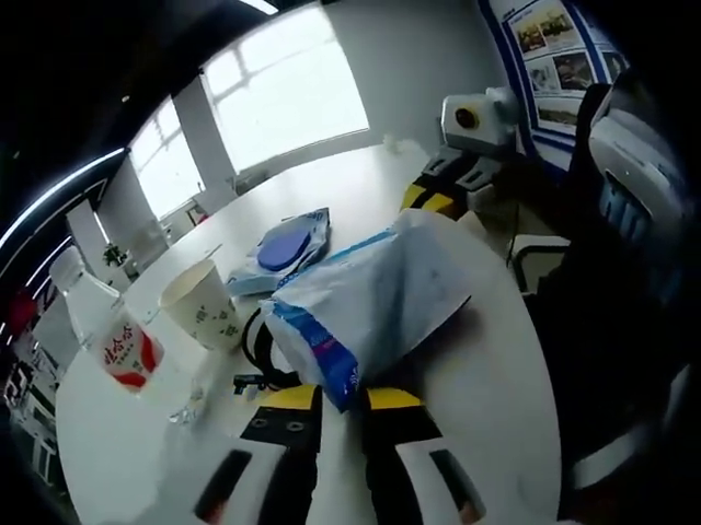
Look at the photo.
How much further away from here is the surface at 290,177 than the surface at 261,426? (in cm) Leave out the unit.
114.8

the camera and the surface at 231,310 less than 40 centimetres apart? Reply YES or NO.
YES

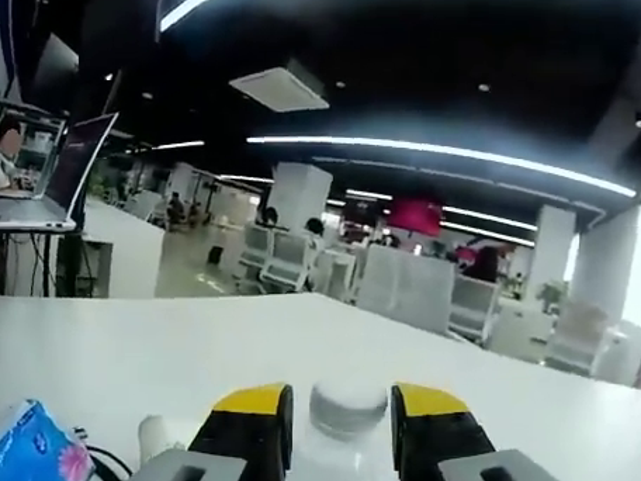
How much further away from here is the surface at 397,168 than the surface at 494,127? (in cm) Leave out the unit.
184.4

the camera and the surface at 234,83 less than 200 centimetres apart? Reply YES or NO.
NO

